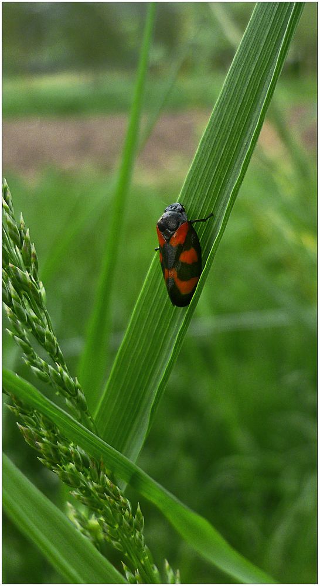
The broad grass blade at (x=54, y=531) sits 63 mm from the camera.
The picture puts the curved grass leaf at (x=200, y=199) at a depth of 71 mm.
Looking through the camera, the spot at (x=222, y=157) is about 70 mm away.
The range from the camera to the spot at (x=85, y=470) is 59 mm.
The z-distance from the camera to the spot at (x=0, y=478) is 65 mm.
distance from the broad grass blade at (x=54, y=531) to the spot at (x=222, y=157) is roughly 39 mm
